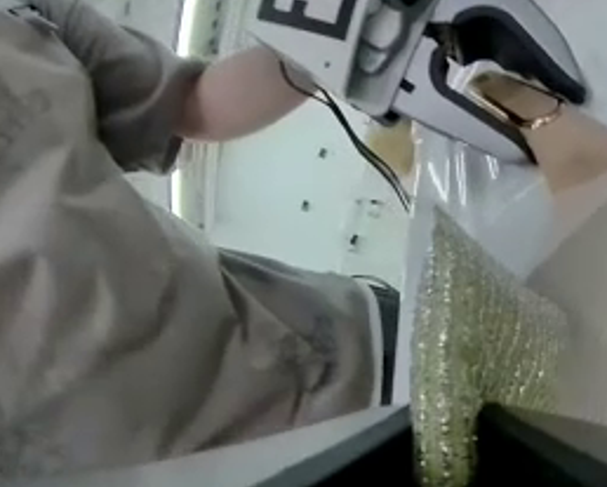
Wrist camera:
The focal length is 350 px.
Give the depth of the spot at pixel 389,17 relative to the camera. -> about 18.0 cm
Between the spot at pixel 424,431 and the scrubber at 457,339, how far is it? -> about 2.7 cm
what depth is the scrubber at 457,339 at -> about 9.1 cm
